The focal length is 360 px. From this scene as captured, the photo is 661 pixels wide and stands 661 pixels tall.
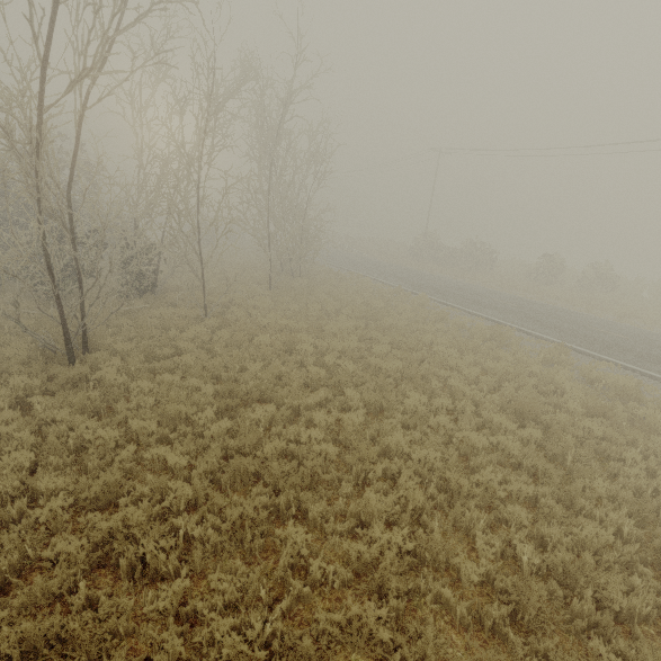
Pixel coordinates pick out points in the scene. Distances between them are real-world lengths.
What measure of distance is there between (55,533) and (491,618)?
618 cm

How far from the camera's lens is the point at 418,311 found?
58.6ft

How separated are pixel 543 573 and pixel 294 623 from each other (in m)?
3.59

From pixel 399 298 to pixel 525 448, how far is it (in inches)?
575

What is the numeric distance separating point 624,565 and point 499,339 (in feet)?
31.9

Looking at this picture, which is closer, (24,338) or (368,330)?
(24,338)

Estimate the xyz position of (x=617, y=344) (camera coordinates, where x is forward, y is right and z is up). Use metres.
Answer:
(15.07, 12.36, -0.58)

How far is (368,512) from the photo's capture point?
19.0 feet

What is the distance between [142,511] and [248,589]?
6.25 feet

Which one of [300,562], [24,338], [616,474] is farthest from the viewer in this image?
[24,338]

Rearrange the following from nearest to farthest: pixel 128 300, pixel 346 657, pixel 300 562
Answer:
pixel 346 657 → pixel 300 562 → pixel 128 300

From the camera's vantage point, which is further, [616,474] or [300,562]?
[616,474]

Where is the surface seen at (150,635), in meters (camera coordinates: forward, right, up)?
(4.27, -2.07, -3.52)

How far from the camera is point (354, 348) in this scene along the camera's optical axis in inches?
495

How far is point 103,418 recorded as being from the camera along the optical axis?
815 centimetres

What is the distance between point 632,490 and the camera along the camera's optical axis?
6.82m

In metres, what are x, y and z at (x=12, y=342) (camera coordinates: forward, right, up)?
(10.81, -9.22, -0.36)

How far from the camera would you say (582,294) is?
86.4 feet

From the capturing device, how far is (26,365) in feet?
32.6

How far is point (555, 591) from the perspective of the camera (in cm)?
489

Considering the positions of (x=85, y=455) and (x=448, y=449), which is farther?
(x=448, y=449)

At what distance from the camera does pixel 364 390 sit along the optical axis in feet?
32.0
